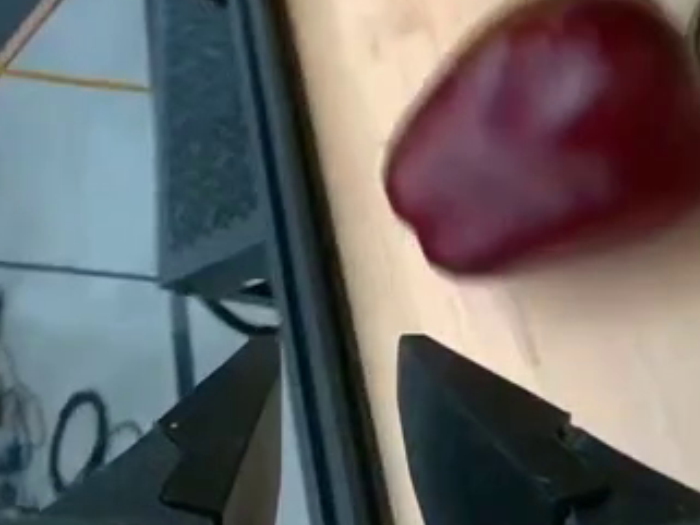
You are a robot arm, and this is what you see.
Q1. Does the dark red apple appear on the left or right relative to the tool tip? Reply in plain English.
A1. Horizontally, the dark red apple is offset from the gripper to the right.

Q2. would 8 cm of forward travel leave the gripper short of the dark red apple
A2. no

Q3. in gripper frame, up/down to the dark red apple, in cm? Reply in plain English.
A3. The TCP, moving up or down in the tool frame to center on the dark red apple, needs to go 2.2 cm up.

